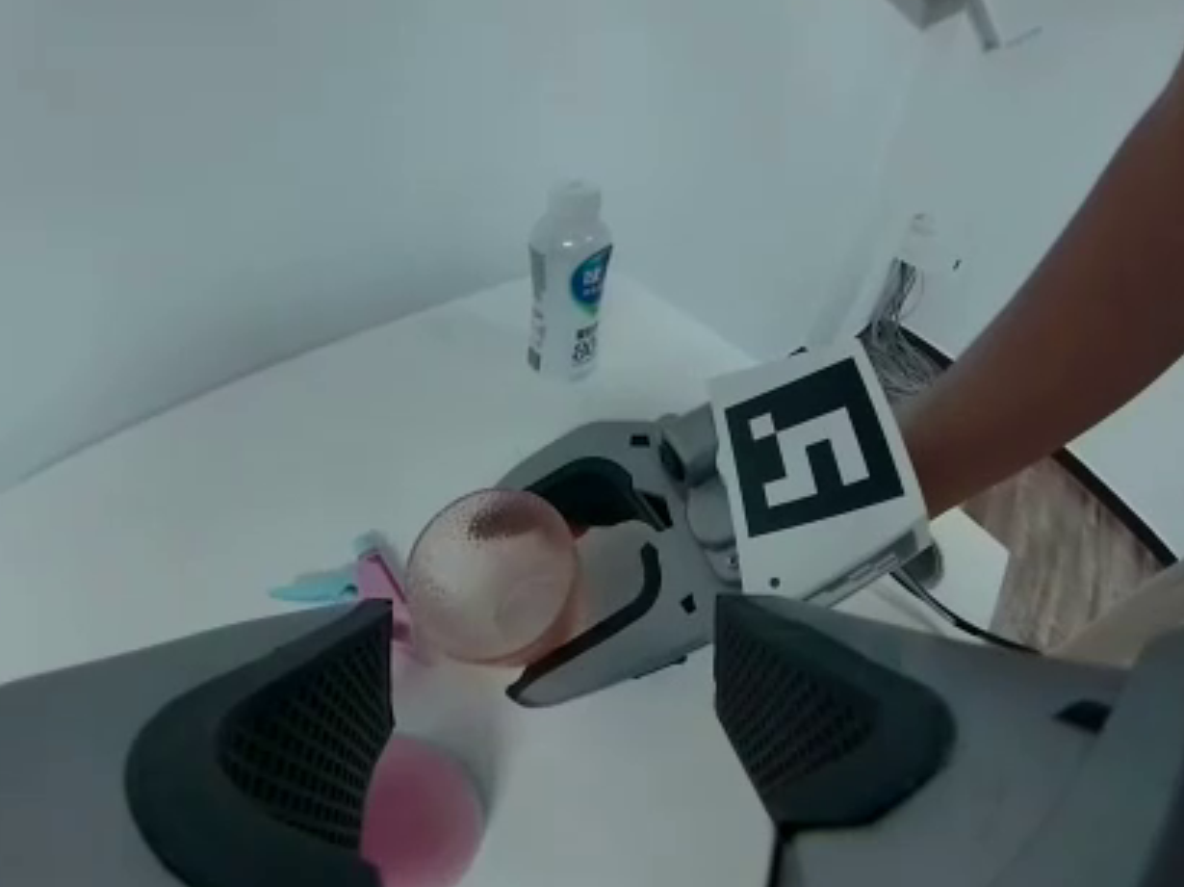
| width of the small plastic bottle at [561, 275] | 6.2 centimetres |
